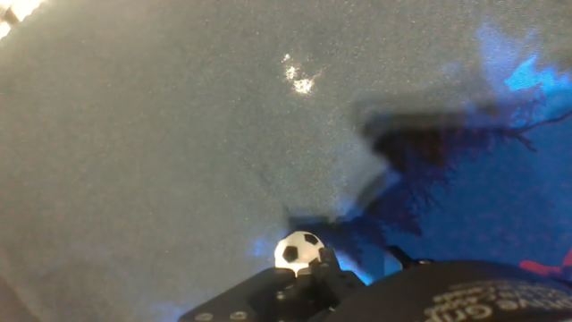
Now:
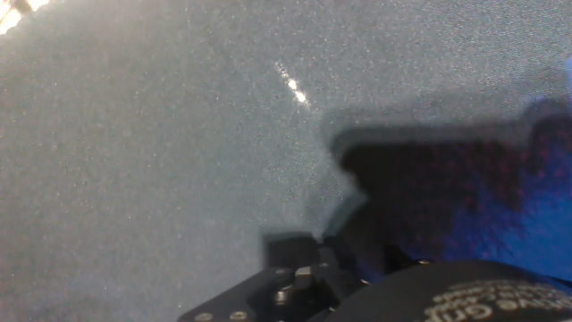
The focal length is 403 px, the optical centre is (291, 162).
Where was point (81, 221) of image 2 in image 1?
[72, 197]
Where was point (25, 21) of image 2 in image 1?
[14, 31]
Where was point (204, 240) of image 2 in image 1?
[175, 209]
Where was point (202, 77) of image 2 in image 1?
[163, 69]
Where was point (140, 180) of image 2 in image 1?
[118, 160]
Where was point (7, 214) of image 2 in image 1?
[11, 194]
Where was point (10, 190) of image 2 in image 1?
[12, 175]
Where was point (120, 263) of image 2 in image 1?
[107, 232]
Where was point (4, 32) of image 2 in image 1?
out of view
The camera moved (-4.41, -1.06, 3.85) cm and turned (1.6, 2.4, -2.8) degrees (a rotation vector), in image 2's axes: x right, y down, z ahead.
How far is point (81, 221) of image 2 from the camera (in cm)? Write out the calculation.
In image 1: (72, 197)
Lens distortion: small
Without the rotation = (72, 197) rotated by (-1.6, -2.4, 2.8) degrees = (47, 198)
Shift in x = 47 - 81 = -34 px
Pixels from centre = 47 - 291 = -244 px
Depth = (focal length · move right - pixels from centre · move ahead) / shift = (403 · (-4.41) - (-244) · 3.85) / (-34) = (-1777.23 - (-939.4)) / (-34) = -837.83 / (-34) = 24.6 cm
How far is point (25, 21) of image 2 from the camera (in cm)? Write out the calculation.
In image 1: (14, 31)
Lens distortion: small
Without the rotation = (14, 31) rotated by (-1.6, -2.4, 2.8) degrees = (-2, 26)
Shift in x = -2 - 25 = -27 px
Pixels from centre = -2 - 291 = -293 px
Depth = (focal length · move right - pixels from centre · move ahead) / shift = (403 · (-4.41) - (-293) · 3.85) / (-27) = (-1777.23 - (-1128.05)) / (-27) = -649.18 / (-27) = 24.0 cm
